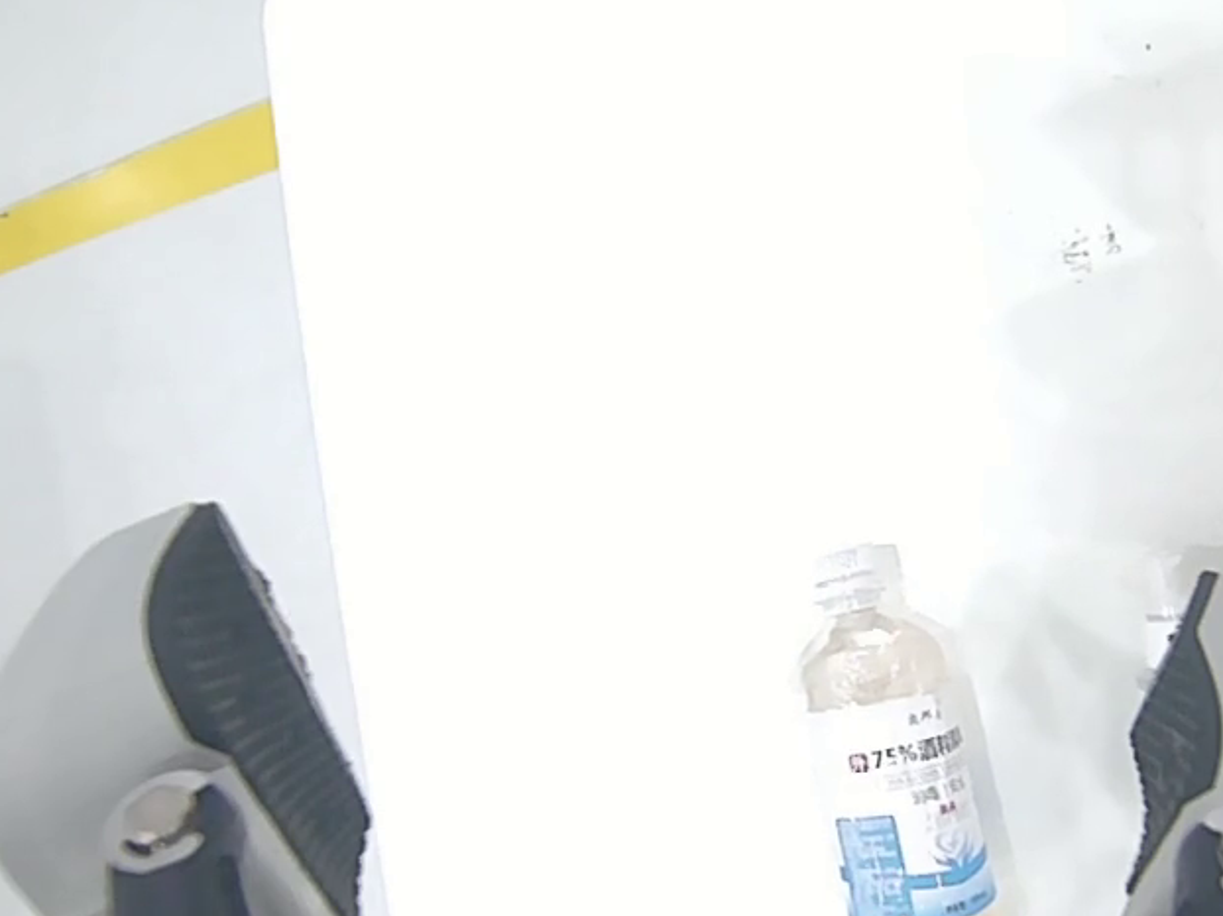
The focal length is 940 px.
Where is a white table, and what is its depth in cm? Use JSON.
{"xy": [685, 181], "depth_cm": 45.6}
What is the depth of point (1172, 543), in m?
0.40
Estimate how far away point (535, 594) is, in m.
0.48
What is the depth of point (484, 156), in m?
0.49
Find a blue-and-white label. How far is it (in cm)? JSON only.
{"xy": [893, 793], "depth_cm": 36.9}
